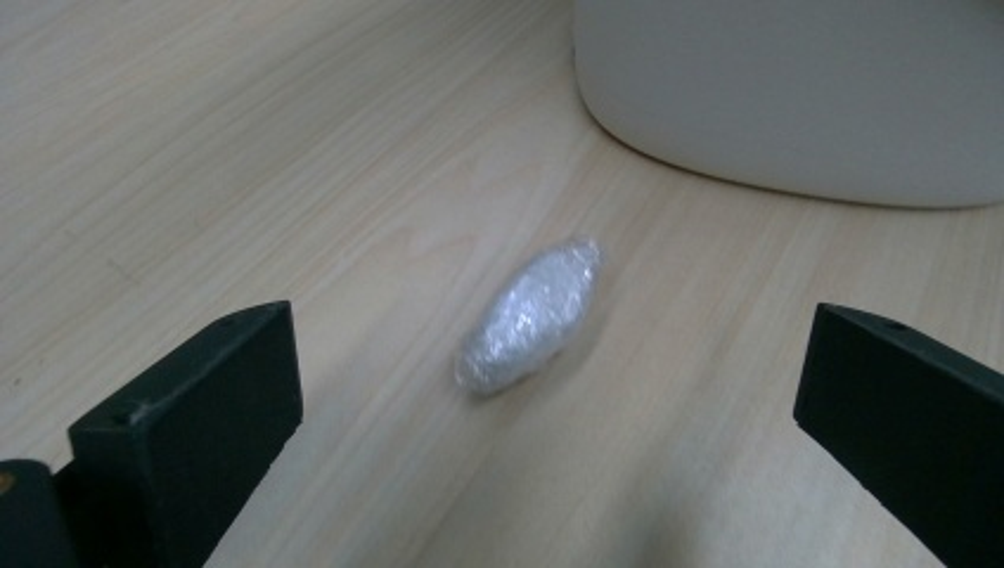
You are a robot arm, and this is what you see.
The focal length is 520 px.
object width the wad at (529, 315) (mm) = 24
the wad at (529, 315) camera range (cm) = 14.3
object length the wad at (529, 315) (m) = 0.057
